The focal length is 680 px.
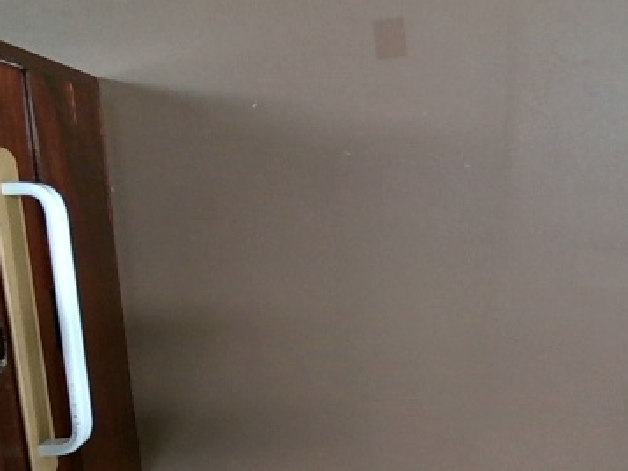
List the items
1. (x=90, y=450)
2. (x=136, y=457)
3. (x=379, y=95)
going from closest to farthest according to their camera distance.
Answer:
(x=90, y=450), (x=379, y=95), (x=136, y=457)

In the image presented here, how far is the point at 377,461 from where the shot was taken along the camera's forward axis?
0.567 metres

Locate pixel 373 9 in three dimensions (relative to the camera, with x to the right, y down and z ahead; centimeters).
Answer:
(4.7, -16.9, 53.6)

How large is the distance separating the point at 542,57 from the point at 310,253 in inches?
9.28

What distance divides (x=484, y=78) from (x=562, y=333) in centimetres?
21.3

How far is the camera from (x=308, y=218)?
554mm

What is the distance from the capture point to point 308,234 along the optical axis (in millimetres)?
555

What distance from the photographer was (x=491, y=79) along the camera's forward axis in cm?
53.1

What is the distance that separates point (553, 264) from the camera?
538 mm

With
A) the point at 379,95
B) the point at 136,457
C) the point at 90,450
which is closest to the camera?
the point at 90,450

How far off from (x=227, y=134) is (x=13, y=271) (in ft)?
0.657

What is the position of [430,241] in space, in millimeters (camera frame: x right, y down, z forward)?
(94, 5, 546)

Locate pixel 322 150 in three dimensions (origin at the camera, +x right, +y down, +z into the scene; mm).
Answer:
(8, -65, 548)

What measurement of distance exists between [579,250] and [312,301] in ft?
0.725

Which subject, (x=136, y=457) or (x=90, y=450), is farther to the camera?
(x=136, y=457)

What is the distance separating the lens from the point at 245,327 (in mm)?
568

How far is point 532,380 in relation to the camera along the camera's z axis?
1.798 ft

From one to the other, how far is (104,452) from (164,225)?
18.3 centimetres

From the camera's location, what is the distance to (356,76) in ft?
1.776

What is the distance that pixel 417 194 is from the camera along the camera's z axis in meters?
0.544

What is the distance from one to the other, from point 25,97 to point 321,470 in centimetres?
36.0

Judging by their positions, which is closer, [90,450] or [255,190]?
[90,450]

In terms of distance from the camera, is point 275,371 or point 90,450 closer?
point 90,450
